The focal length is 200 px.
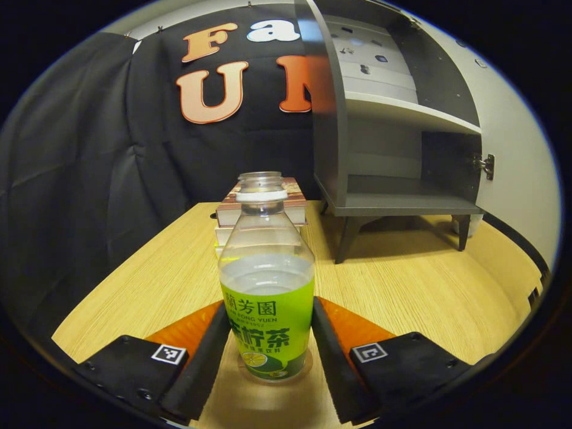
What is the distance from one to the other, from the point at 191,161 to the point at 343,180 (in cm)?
65.1

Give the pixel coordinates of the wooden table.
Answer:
[415,286]

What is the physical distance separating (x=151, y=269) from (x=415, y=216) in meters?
0.722

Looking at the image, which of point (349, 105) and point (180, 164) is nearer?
point (349, 105)

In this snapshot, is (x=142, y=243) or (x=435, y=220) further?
(x=142, y=243)

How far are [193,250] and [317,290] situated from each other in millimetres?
281

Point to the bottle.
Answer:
[267,280]

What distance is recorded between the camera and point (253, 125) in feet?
2.070

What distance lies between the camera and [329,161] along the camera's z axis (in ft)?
1.105

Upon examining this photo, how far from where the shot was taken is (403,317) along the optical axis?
20.4 centimetres

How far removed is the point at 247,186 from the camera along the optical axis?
117 mm

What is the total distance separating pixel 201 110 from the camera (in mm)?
602

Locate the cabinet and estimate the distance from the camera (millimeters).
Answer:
(397, 201), 292 millimeters

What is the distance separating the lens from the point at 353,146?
1.543 feet

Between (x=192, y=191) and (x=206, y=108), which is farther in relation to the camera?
(x=192, y=191)

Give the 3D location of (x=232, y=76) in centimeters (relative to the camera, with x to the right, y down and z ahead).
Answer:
(-18.9, -60.7, 54.7)

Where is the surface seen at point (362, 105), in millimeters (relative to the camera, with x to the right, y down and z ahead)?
(135, -209, 262)

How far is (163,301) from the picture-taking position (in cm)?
23.6

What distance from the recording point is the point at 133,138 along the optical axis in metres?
0.574

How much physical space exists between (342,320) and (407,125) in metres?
0.556
